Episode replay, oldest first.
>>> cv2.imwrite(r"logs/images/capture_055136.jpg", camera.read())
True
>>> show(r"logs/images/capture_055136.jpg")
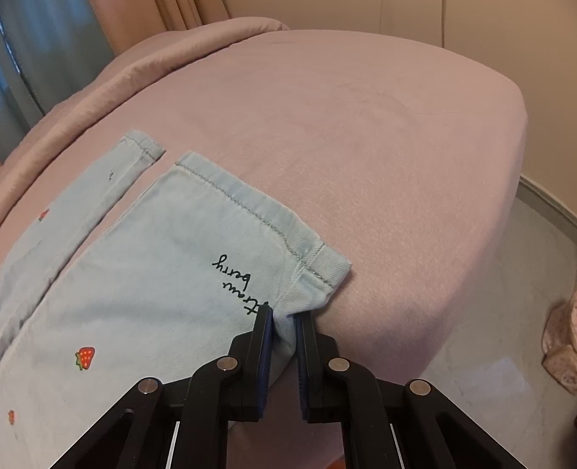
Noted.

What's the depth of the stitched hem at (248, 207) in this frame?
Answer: 5.4 inches.
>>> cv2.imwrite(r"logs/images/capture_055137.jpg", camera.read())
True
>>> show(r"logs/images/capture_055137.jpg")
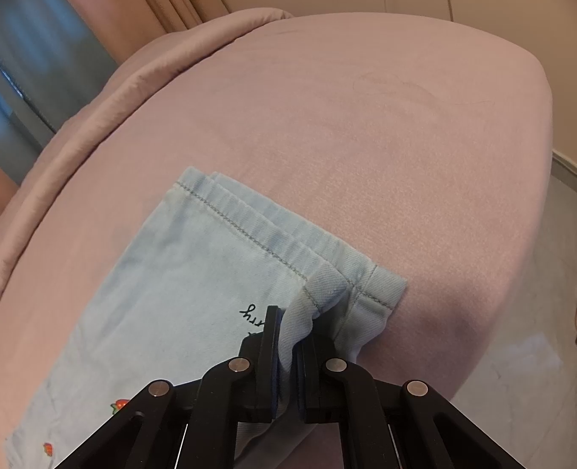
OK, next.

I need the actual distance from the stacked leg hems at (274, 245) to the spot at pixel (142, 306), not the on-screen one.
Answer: 3.9 inches.
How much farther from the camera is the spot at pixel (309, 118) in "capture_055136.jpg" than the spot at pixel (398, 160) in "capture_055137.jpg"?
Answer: 2.3 inches.
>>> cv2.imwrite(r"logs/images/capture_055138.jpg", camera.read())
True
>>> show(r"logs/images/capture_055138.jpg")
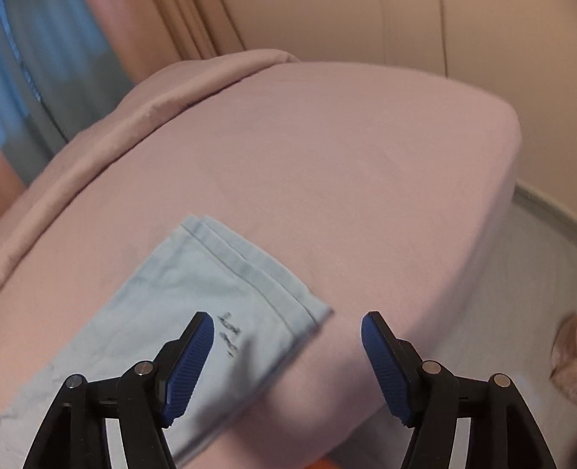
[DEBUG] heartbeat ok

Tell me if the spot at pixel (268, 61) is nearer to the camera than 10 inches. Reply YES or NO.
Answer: NO.
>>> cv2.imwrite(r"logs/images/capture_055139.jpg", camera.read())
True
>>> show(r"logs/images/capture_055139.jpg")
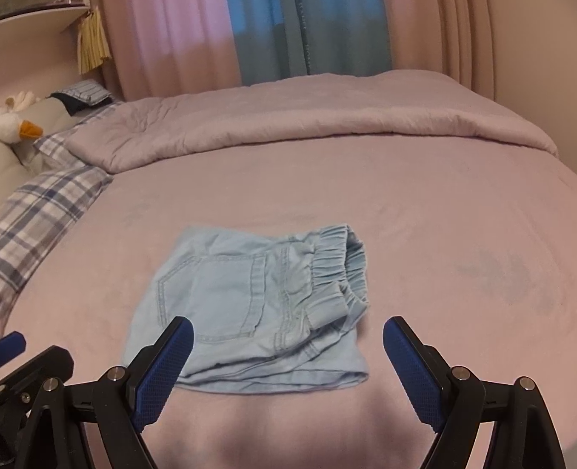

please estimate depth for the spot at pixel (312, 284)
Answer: 8.7 inches.
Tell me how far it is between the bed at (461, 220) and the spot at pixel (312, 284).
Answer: 10.2 inches.
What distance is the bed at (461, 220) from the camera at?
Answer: 12.7 inches.
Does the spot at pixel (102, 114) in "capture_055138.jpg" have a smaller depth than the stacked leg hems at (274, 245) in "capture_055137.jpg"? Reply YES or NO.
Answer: NO.
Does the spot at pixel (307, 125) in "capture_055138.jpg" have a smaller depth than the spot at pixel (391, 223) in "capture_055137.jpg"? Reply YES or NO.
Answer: NO.
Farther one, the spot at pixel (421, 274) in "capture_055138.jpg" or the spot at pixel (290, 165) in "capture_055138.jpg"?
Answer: The spot at pixel (290, 165) in "capture_055138.jpg".
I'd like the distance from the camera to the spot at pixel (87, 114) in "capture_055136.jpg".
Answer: 16.9 inches.
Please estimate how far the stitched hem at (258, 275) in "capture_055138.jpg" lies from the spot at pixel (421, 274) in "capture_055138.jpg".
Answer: 4.2 inches.
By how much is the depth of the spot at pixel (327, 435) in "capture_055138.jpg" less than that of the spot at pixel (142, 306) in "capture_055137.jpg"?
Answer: 1.7 inches.
